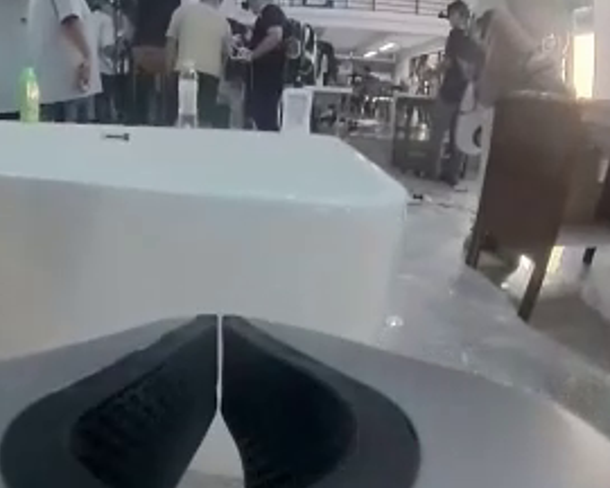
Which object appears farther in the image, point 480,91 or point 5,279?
point 480,91

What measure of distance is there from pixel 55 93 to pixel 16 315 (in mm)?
1481

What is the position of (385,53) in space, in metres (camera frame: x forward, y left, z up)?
(5.039, -1.435, 3.000)

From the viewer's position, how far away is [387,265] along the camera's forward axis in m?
0.45

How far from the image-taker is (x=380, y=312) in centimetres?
48.5

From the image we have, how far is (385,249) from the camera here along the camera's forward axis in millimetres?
438

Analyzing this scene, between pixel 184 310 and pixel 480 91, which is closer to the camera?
pixel 184 310

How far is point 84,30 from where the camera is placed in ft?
4.00

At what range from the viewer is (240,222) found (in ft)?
1.31

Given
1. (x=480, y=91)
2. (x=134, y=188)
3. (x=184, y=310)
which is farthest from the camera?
(x=480, y=91)

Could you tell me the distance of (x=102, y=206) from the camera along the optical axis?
38.1cm

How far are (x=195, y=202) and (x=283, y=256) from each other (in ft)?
0.41

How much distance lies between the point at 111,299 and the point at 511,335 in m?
1.16

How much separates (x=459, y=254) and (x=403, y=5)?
16.203ft

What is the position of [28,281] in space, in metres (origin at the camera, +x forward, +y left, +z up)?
(0.427, 0.413, -0.082)

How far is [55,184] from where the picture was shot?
36.7 cm

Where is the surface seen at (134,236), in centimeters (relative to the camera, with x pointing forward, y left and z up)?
(39.9, 21.2, 0.3)

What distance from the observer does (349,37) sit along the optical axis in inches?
192.21

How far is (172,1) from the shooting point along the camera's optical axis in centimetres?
317.7

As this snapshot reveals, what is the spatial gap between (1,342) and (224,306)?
0.46m

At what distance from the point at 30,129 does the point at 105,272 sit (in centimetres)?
87.9

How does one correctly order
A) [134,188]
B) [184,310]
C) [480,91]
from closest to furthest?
[134,188], [184,310], [480,91]
